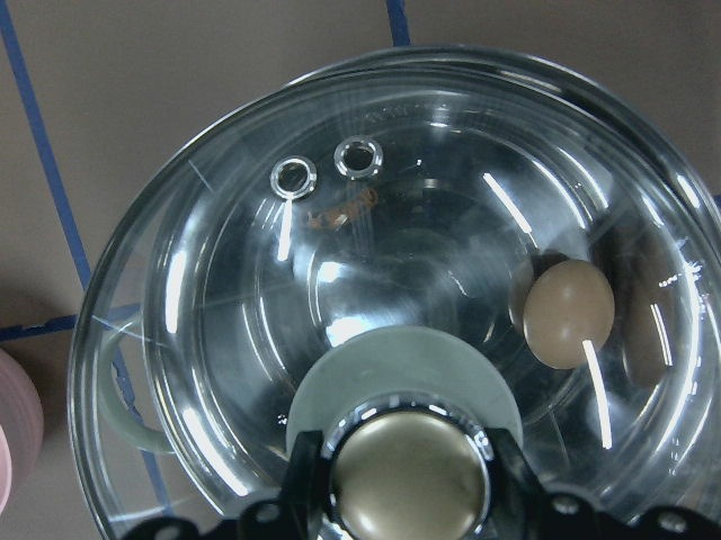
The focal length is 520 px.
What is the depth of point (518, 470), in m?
0.127
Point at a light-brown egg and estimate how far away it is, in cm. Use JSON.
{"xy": [569, 309], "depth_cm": 26.1}
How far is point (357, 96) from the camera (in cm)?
19.2
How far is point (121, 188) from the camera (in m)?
0.344
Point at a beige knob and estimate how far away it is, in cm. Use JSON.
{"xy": [409, 471], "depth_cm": 13.3}
